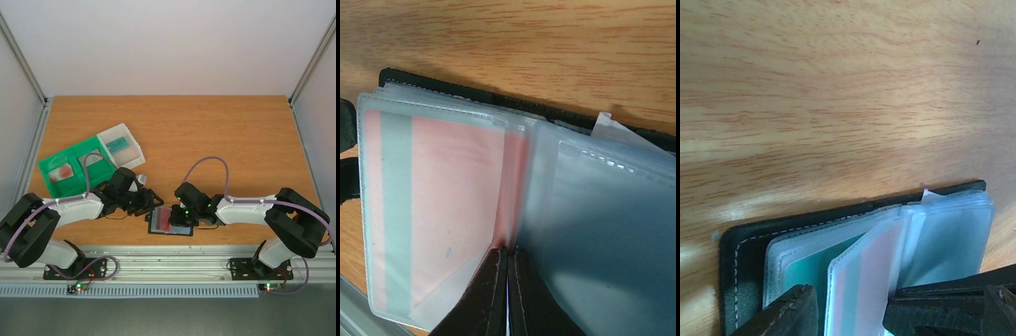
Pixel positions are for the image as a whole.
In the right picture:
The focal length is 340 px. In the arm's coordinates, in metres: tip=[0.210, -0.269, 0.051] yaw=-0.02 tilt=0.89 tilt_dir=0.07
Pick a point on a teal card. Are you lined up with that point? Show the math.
Teal card: at (809, 269)
Going straight down, the gripper lands at: (843, 271)
Offset right in the picture ≈ -0.008 m
Offset up in the picture ≈ 0.002 m
Picture right, in the arm's axes = (cos(yaw), sin(yaw)) = (cos(-0.02), sin(-0.02)) = (1.000, -0.020)
Picture up, in the arm's axes = (-sin(yaw), cos(yaw)) = (0.020, 1.000)
Move = offset right · picture right + offset up · picture up = -0.008 · (1.000, -0.020) + 0.002 · (0.020, 1.000) = (-0.008, 0.002) m
Goal = tip + move = (0.210, -0.269) + (-0.008, 0.002) = (0.202, -0.267) m
Distance to move = √((-0.008)² + 0.002²) = 0.008 m
Lined up (within 0.02 m)? 0.008 < 0.02, so yes
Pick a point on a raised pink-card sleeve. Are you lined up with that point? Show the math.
Raised pink-card sleeve: at (861, 300)
Going straight down, the gripper lands at: (843, 271)
Offset right in the picture ≈ 0.010 m
Offset up in the picture ≈ -0.021 m
Picture right, in the arm's axes = (cos(yaw), sin(yaw)) = (cos(-0.02), sin(-0.02)) = (1.000, -0.020)
Picture up, in the arm's axes = (-sin(yaw), cos(yaw)) = (0.020, 1.000)
Move = offset right · picture right + offset up · picture up = 0.010 · (1.000, -0.020) + (-0.021) · (0.020, 1.000) = (0.010, -0.021) m
Goal = tip + move = (0.210, -0.269) + (0.010, -0.021) = (0.220, -0.290) m
Distance to move = √(0.010² + (-0.021)²) = 0.023 m
Lined up (within 0.02 m)? 0.023 ≥ 0.02, so no
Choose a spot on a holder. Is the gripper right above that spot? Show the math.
Holder: at (740, 256)
Going straight down, the gripper lands at: (843, 271)
Offset right in the picture ≈ -0.024 m
Offset up in the picture ≈ 0.012 m
Picture right, in the arm's axes = (cos(yaw), sin(yaw)) = (cos(-0.02), sin(-0.02)) = (1.000, -0.020)
Picture up, in the arm's axes = (-sin(yaw), cos(yaw)) = (0.020, 1.000)
Move = offset right · picture right + offset up · picture up = -0.024 · (1.000, -0.020) + 0.012 · (0.020, 1.000) = (-0.024, 0.012) m
Goal = tip + move = (0.210, -0.269) + (-0.024, 0.012) = (0.186, -0.257) m
Distance to move = √((-0.024)² + 0.012²) = 0.027 m
Lined up (within 0.02 m)? 0.027 ≥ 0.02, so no
